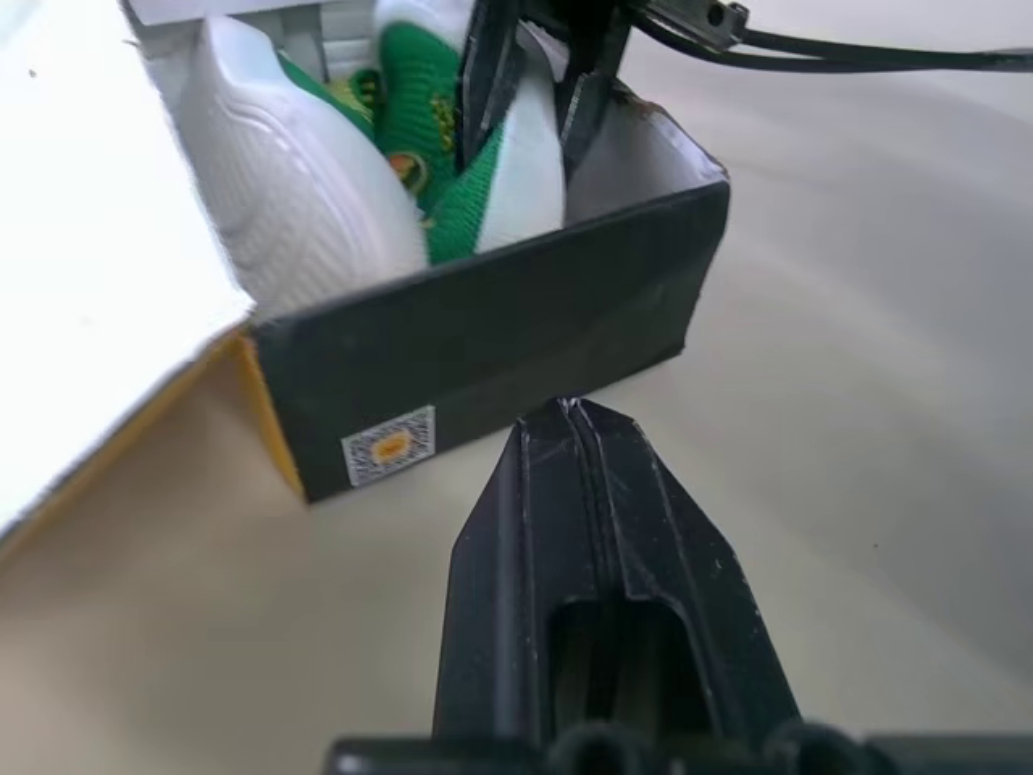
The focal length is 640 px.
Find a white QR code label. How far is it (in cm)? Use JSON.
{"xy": [399, 443], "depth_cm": 16.8}
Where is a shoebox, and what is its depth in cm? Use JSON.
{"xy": [375, 380], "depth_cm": 14.6}
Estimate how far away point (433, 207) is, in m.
0.177
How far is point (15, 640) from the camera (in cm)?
14.3
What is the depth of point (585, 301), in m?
0.163
